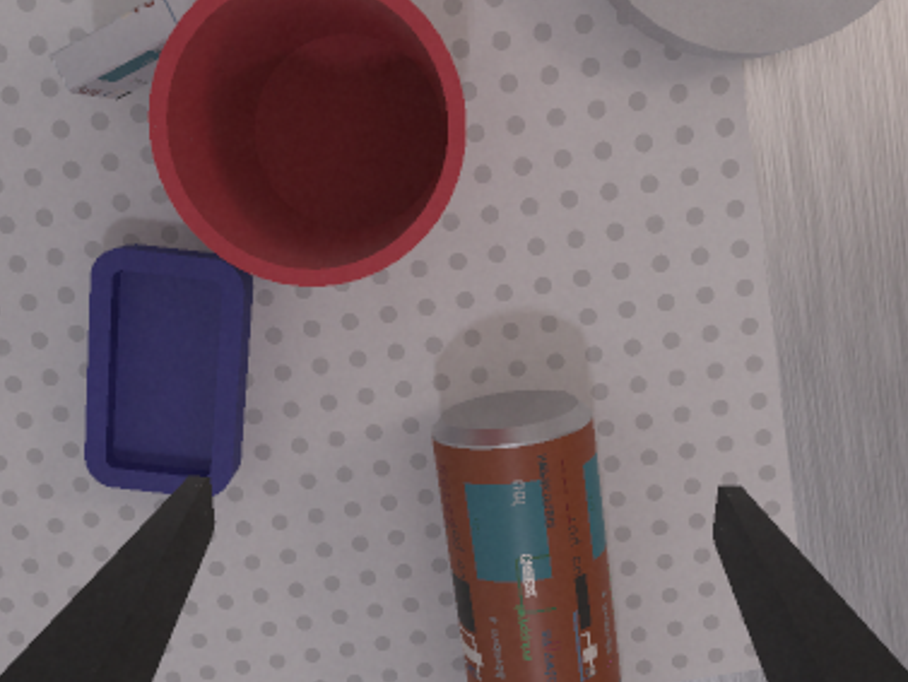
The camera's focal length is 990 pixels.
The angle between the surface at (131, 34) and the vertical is 90 deg.
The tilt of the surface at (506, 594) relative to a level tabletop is 19 deg.
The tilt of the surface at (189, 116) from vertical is 0 deg.
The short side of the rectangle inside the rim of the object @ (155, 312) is 3.6 centimetres.
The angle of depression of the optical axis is 79 deg.
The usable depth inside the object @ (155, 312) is 0.8 centimetres.
